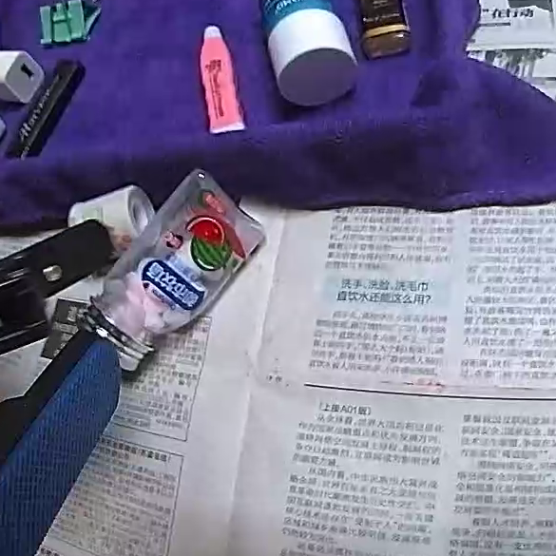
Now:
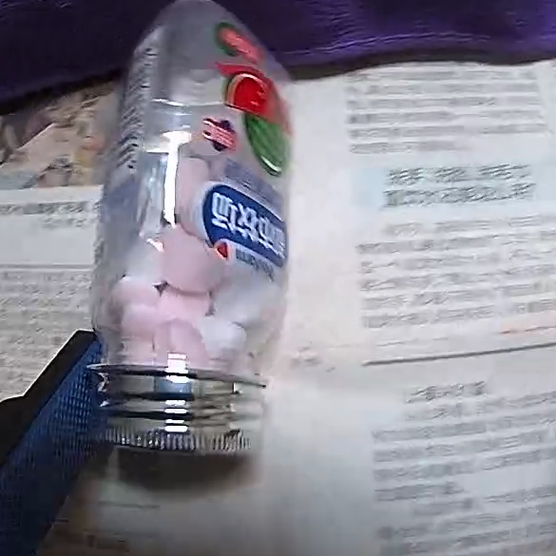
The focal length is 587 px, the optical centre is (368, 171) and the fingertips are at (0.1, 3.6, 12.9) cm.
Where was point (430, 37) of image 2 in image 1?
[380, 196]
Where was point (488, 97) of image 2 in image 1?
[416, 236]
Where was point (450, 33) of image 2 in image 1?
[394, 193]
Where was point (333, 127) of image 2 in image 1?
[319, 249]
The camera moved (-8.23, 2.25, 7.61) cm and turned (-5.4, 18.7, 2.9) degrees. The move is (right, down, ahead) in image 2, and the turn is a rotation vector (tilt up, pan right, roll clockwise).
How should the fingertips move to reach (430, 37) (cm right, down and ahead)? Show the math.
Same point in image 1: (380, 196)
Lens distortion: small
Corrected for the turn = (380, 196) rotated by (5.4, -18.7, -2.9) degrees = (182, 144)
Shift in x = 182 - 430 = -248 px
Pixels from centre = 182 - 368 = -186 px
Depth = (focal length * move right - pixels from centre * move ahead) / shift = (587 * (-8.23) - (-186) * 7.61) / (-248) = (-4831.01 - (-1415.46)) / (-248) = -3415.55 / (-248) = 13.8 cm
Right of the camera = (x - centre x) * depth / focal length = (430 - 368) * 13.8 / 587 = 1.5 cm
Down from the camera = (y - centre y) * depth / focal length = (37 - 171) * 13.8 / 587 = -3.2 cm
Offset = (right, down, depth) - fingertips = (1.5, -3.2, 13.8) - (0.1, 3.6, 12.9) = (1.4, -6.8, 0.9) cm
Between the fingers? no
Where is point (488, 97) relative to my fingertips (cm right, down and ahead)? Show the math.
Same point in image 1: (416, 236)
Lens distortion: small
Corrected for the turn = (416, 236) rotated by (5.4, -18.7, -2.9) degrees = (224, 183)
Shift in x = 224 - 488 = -264 px
Pixels from centre = 224 - 368 = -144 px
Depth = (focal length * move right - pixels from centre * move ahead) / shift = (587 * (-8.23) - (-144) * 7.61) / (-264) = (-4831.01 - (-1095.84)) / (-264) = -3735.17 / (-264) = 14.1 cm
Right of the camera = (x - centre x) * depth / focal length = (488 - 368) * 14.1 / 587 = 2.9 cm
Down from the camera = (y - centre y) * depth / focal length = (97 - 171) * 14.1 / 587 = -1.8 cm
Offset = (right, down, depth) - fingertips = (2.9, -1.8, 14.1) - (0.1, 3.6, 12.9) = (2.8, -5.4, 1.2) cm
Between the fingers? no
